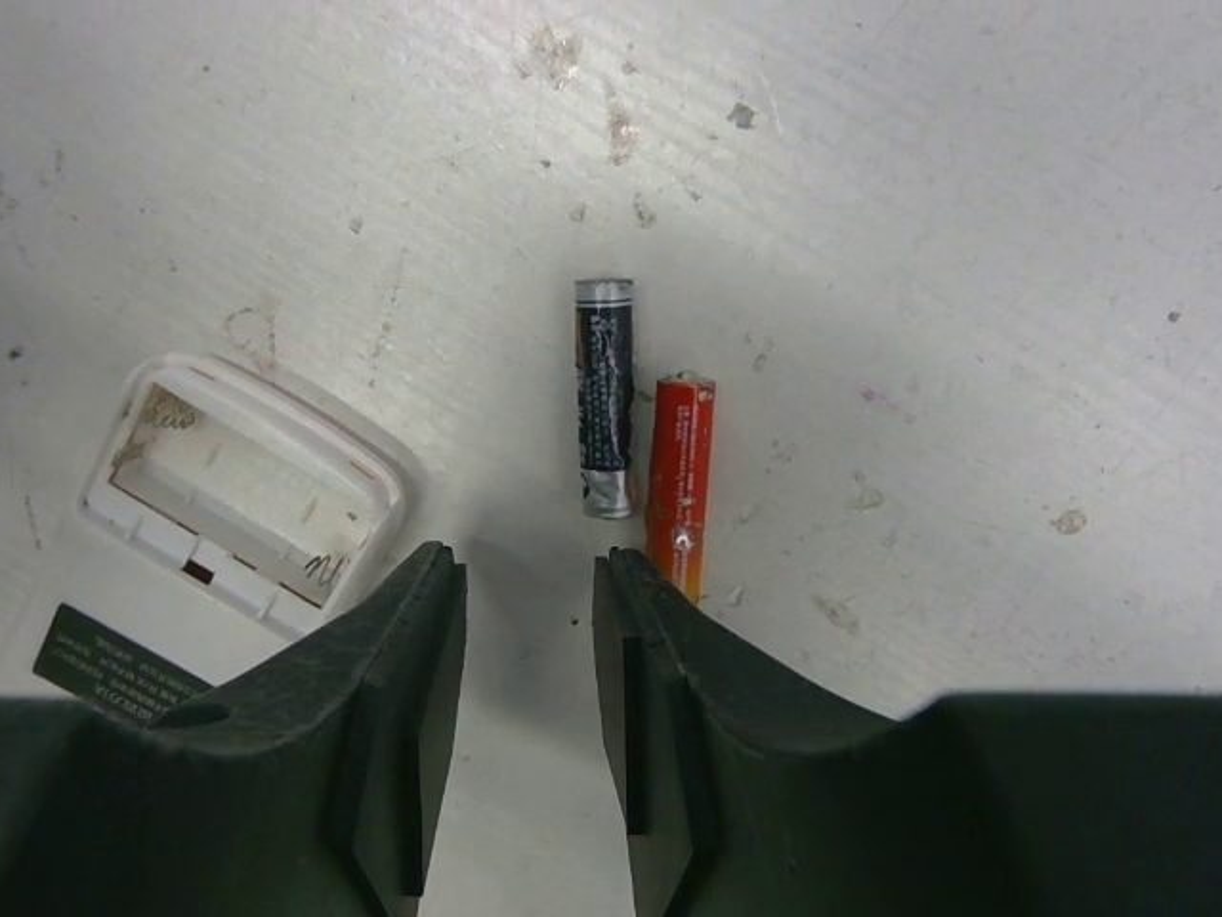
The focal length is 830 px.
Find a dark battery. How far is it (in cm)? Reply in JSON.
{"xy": [602, 295], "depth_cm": 13.9}
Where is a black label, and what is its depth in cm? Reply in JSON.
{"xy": [92, 660], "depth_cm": 15.4}
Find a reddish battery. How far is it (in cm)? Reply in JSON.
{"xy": [682, 440], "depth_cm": 14.4}
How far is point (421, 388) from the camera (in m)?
0.155
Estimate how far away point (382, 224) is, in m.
0.148
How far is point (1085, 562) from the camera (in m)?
0.153
